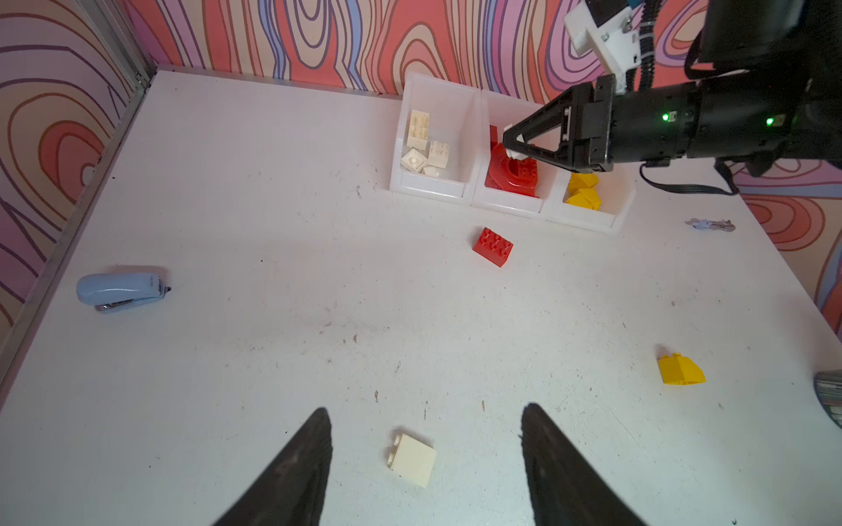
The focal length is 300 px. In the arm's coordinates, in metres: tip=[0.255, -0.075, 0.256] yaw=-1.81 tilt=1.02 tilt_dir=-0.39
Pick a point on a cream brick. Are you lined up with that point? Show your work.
Cream brick: pixel (413, 459)
Going straight down, the gripper lands at: (369, 438)
Error right in the image ≈ 0.043 m
Error up in the image ≈ -0.016 m
Image right, in the arm's axes = (cos(yaw), sin(yaw)) = (cos(-1.81), sin(-1.81)) = (-0.237, -0.972)
Image up, in the arm's axes = (-sin(yaw), cos(yaw)) = (0.972, -0.237)
Move = error right · image right + error up · image up = 0.043 · (-0.237, -0.972) + (-0.016) · (0.972, -0.237) = (-0.026, -0.038) m
Goal = tip + move = (0.255, -0.075) + (-0.026, -0.038) = (0.229, -0.113) m
Distance to move = √((-0.026)² + (-0.038)²) = 0.046 m
Lined up (within 0.02 m)? 0.046 ≥ 0.02, so no
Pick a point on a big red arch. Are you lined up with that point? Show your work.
Big red arch: pixel (507, 176)
Going straight down, the gripper lands at: (369, 438)
Error right in the image ≈ 0.179 m
Error up in the image ≈ 0.326 m
Image right, in the arm's axes = (cos(yaw), sin(yaw)) = (cos(-1.81), sin(-1.81)) = (-0.237, -0.972)
Image up, in the arm's axes = (-sin(yaw), cos(yaw)) = (0.972, -0.237)
Move = error right · image right + error up · image up = 0.179 · (-0.237, -0.972) + 0.326 · (0.972, -0.237) = (0.274, -0.251) m
Goal = tip + move = (0.255, -0.075) + (0.274, -0.251) = (0.529, -0.326) m
Distance to move = √(0.274² + (-0.251)²) = 0.372 m
Lined up (within 0.02 m)? 0.372 ≥ 0.02, so no
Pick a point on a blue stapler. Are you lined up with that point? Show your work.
Blue stapler: pixel (121, 292)
Going straight down, the gripper lands at: (369, 438)
Error right in the image ≈ -0.251 m
Error up in the image ≈ 0.116 m
Image right, in the arm's axes = (cos(yaw), sin(yaw)) = (cos(-1.81), sin(-1.81)) = (-0.237, -0.972)
Image up, in the arm's axes = (-sin(yaw), cos(yaw)) = (0.972, -0.237)
Move = error right · image right + error up · image up = -0.251 · (-0.237, -0.972) + 0.116 · (0.972, -0.237) = (0.172, 0.216) m
Goal = tip + move = (0.255, -0.075) + (0.172, 0.216) = (0.427, 0.141) m
Distance to move = √(0.172² + 0.216²) = 0.276 m
Lined up (within 0.02 m)? 0.276 ≥ 0.02, so no
